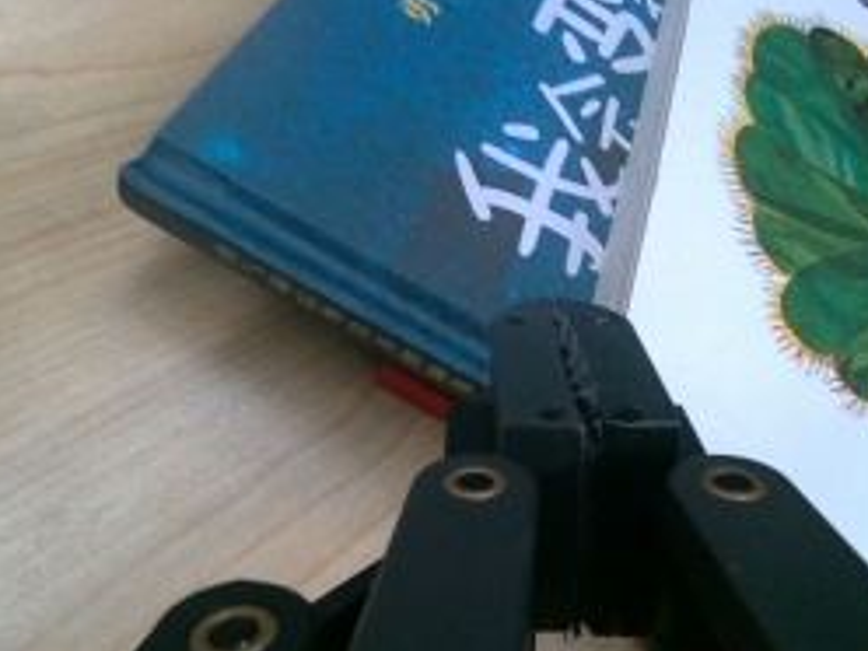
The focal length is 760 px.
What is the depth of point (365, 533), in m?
0.136
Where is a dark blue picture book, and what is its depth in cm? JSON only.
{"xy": [383, 162], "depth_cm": 13.3}
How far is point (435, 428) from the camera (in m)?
0.149
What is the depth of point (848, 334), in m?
0.125
